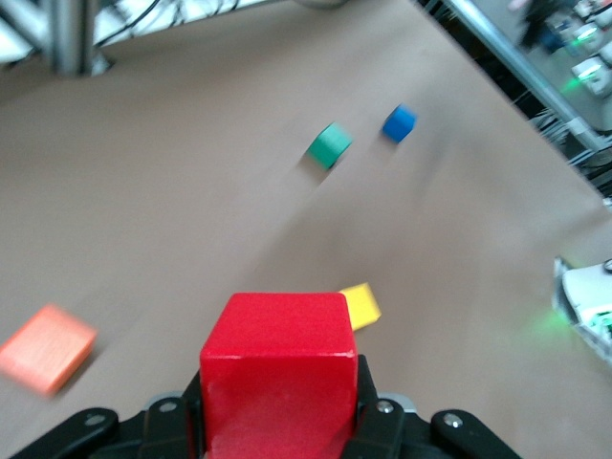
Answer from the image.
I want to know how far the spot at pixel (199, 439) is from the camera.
12.1 centimeters.
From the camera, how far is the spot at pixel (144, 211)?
45.7 centimeters.
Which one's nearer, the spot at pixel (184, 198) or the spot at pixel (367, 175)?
The spot at pixel (184, 198).
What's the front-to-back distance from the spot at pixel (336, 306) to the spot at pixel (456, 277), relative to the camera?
54.9 centimeters.
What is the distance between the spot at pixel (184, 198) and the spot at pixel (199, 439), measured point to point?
40.8 centimeters.
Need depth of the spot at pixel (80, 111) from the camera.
47.6 centimeters.
